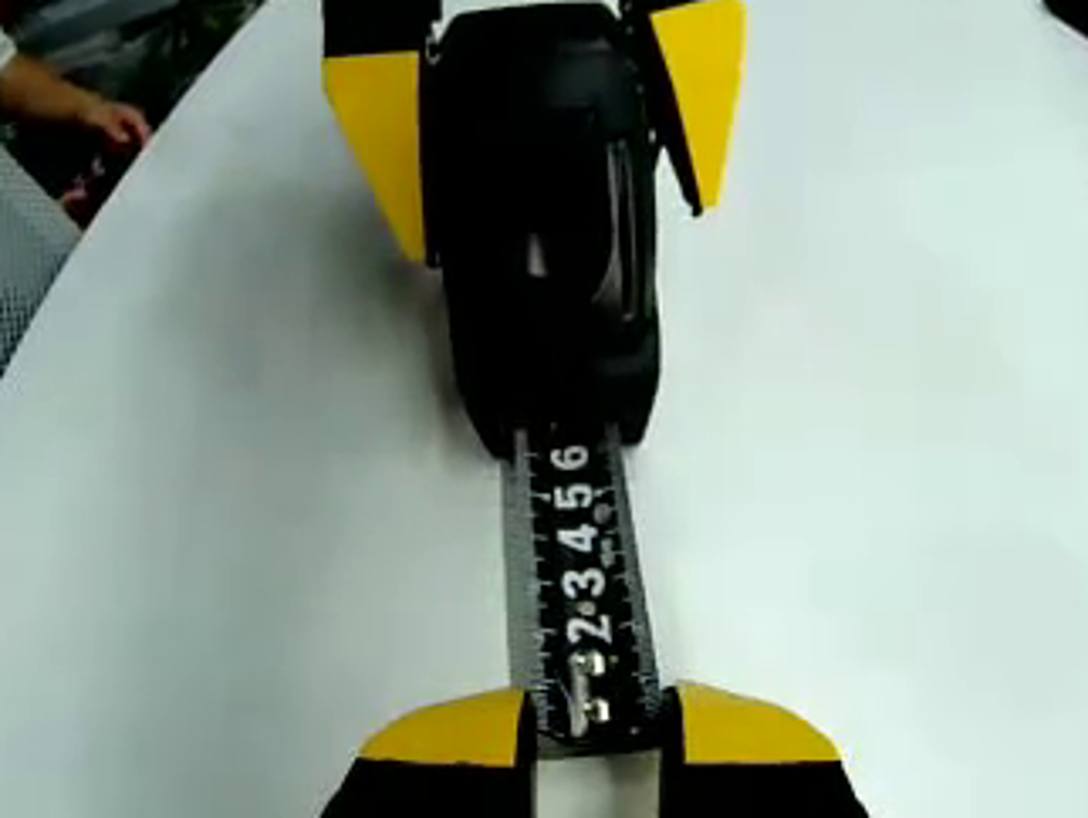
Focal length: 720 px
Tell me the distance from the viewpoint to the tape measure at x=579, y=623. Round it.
13 cm

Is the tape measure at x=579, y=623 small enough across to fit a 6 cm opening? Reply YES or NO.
YES

